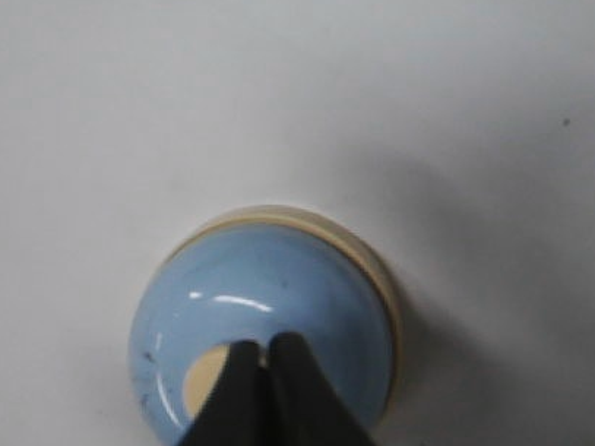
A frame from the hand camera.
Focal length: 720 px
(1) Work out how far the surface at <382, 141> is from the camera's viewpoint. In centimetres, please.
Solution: 17.5 centimetres.
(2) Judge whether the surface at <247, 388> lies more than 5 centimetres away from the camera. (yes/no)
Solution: Yes.
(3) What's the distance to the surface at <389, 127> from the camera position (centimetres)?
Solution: 17.5 centimetres.
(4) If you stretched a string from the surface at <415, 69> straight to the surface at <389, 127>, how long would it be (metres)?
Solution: 0.015 metres.
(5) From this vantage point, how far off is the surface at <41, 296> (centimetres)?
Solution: 19.0 centimetres.
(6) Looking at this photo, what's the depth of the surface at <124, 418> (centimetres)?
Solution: 19.1 centimetres.
